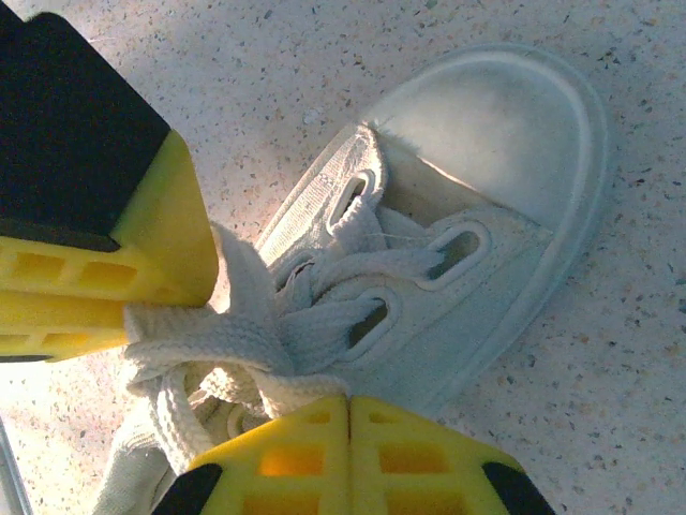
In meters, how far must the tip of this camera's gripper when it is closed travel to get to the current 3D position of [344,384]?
0.009

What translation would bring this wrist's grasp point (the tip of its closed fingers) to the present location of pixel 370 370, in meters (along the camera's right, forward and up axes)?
(0.006, 0.022, 0.005)

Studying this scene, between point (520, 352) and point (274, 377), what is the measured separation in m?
0.104

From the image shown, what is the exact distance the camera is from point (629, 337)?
14.5 cm

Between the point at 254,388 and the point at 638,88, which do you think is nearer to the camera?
the point at 254,388

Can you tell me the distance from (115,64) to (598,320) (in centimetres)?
29.5

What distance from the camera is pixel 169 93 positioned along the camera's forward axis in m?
0.238

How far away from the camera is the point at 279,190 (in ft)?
0.671

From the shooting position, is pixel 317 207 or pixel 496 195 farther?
pixel 317 207

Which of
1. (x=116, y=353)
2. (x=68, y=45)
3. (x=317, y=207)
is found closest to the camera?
(x=68, y=45)

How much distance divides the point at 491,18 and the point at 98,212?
16.9 cm

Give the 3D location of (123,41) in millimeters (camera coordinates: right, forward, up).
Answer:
(-136, 257, 136)

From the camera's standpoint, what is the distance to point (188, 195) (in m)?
0.097

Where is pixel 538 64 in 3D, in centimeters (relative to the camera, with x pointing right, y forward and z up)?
(5.5, 11.8, 5.6)

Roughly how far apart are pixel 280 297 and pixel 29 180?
65 millimetres

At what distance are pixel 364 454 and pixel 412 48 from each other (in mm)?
173

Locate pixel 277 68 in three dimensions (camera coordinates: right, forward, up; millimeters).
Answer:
(-34, 211, 98)

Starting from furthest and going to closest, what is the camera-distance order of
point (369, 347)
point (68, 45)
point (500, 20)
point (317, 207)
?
point (500, 20), point (317, 207), point (369, 347), point (68, 45)

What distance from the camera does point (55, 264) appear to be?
0.082 metres

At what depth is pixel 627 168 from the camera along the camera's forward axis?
0.488 ft

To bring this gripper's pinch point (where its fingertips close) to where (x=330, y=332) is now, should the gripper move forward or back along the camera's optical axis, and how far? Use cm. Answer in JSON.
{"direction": "forward", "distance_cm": 1.8}

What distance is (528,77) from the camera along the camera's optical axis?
4.60 inches

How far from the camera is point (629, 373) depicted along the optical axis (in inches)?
5.66

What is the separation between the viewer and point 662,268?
142 mm

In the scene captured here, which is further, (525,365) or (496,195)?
(525,365)

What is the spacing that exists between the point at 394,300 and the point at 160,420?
65 millimetres

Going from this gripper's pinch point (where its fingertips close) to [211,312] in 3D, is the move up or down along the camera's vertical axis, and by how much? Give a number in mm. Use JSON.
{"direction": "up", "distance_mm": 22}
